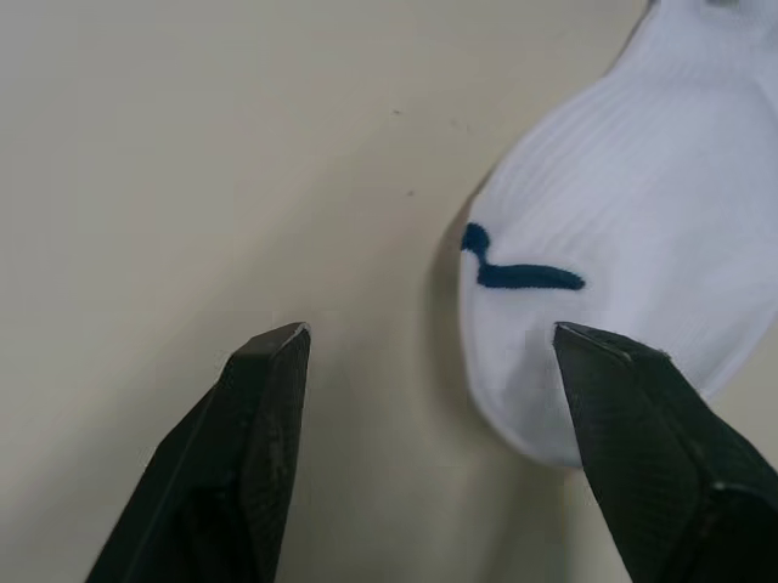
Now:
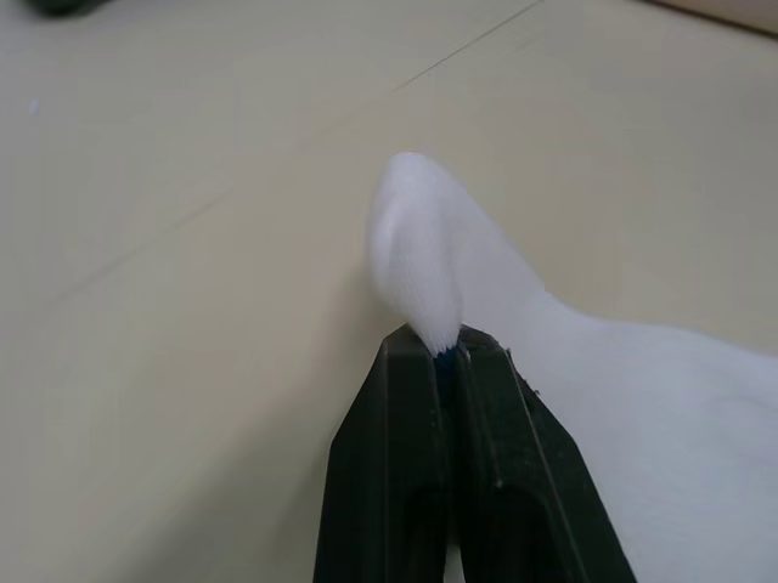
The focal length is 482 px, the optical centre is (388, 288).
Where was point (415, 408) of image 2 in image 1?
on the gripper
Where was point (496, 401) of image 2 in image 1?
on the gripper
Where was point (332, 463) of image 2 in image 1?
on the gripper
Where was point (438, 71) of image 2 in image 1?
out of view
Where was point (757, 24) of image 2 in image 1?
out of view
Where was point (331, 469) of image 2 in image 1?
on the gripper
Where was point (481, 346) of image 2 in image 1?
on the gripper
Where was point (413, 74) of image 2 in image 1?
out of view
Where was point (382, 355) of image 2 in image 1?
on the gripper
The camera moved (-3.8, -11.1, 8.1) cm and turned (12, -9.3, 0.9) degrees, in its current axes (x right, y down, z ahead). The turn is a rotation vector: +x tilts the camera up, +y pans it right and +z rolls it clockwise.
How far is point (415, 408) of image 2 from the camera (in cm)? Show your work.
Match in image 1: it moves with the camera, so can't triangulate
Estimated depth ≈ 6.5 cm
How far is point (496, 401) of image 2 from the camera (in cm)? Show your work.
Match in image 1: it moves with the camera, so can't triangulate
Estimated depth ≈ 6.6 cm
